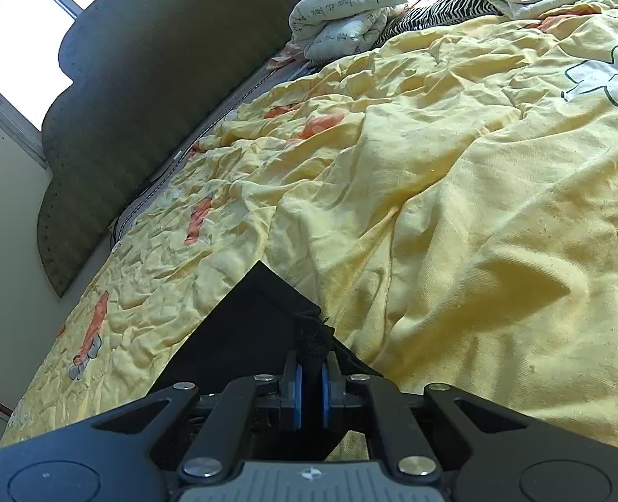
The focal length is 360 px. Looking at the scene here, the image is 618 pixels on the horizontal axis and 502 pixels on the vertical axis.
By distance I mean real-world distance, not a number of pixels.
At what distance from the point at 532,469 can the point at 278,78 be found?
1183mm

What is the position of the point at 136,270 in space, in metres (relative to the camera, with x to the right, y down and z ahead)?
(-0.257, 0.026, 0.505)

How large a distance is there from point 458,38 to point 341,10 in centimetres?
43.0

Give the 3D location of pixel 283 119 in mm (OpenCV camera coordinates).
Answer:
(-37, -193, 513)

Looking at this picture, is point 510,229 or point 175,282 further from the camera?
point 175,282

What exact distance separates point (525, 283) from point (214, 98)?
1.583m

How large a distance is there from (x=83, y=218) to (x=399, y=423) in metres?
1.563

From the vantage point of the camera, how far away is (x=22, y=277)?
4.020ft

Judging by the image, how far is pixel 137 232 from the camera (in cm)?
69.5

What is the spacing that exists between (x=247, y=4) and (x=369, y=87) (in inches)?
56.04

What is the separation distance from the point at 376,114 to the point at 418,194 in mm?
96

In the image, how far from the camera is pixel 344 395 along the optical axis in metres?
0.095

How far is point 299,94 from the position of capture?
608 mm

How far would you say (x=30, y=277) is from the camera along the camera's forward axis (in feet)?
4.094

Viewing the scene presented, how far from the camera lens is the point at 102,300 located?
22.66 inches

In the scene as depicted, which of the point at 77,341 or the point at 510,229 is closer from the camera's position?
the point at 510,229

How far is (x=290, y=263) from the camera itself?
23.9cm

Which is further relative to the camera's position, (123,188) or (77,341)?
(123,188)

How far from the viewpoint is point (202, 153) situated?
751mm

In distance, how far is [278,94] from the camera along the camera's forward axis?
0.655 meters

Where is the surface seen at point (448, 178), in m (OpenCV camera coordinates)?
(0.068, -0.036, 0.168)

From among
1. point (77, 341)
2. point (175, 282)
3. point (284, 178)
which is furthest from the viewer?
point (77, 341)

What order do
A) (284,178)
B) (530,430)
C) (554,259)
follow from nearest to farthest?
(530,430)
(554,259)
(284,178)
